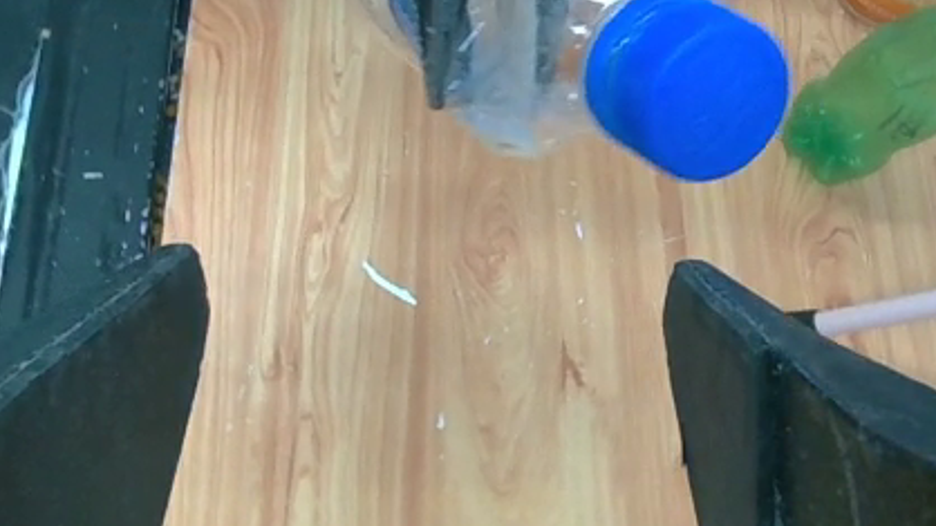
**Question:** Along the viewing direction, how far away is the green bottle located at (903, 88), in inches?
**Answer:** Measured from the camera, the green bottle located at (903, 88) is 18.4 in away.

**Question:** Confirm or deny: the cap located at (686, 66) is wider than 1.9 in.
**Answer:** no

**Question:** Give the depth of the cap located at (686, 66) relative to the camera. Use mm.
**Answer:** The distance from the camera to the cap located at (686, 66) is 154 mm.

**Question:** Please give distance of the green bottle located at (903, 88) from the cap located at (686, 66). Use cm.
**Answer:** Between the green bottle located at (903, 88) and the cap located at (686, 66), the distance is 35.9 cm.

